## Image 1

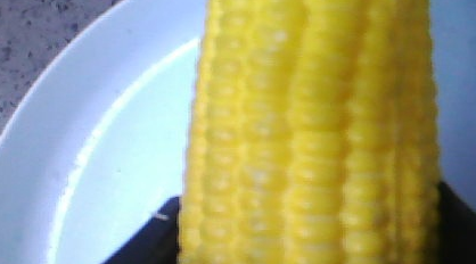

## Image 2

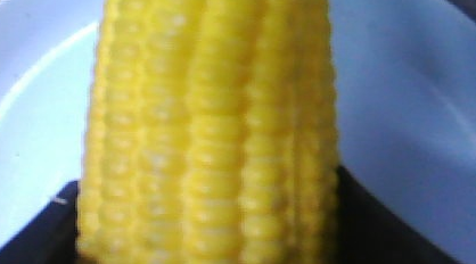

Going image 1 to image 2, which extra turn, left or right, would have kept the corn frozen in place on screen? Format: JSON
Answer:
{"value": "left"}
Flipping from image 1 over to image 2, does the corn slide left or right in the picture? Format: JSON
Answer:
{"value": "left"}
